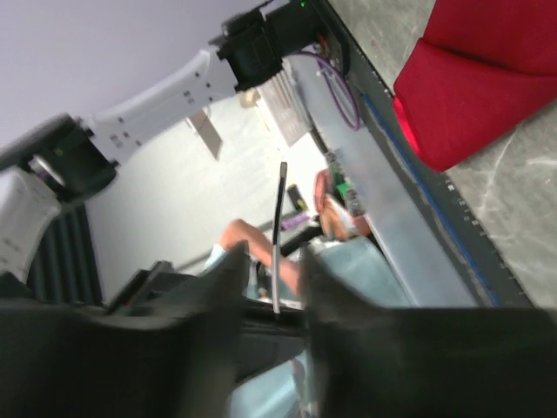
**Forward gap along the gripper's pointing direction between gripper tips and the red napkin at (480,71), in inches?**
Roughly 3.2 inches

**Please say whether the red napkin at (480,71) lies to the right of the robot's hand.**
Yes

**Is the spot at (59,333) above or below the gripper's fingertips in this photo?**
Below

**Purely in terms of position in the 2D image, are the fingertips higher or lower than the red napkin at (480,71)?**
Lower

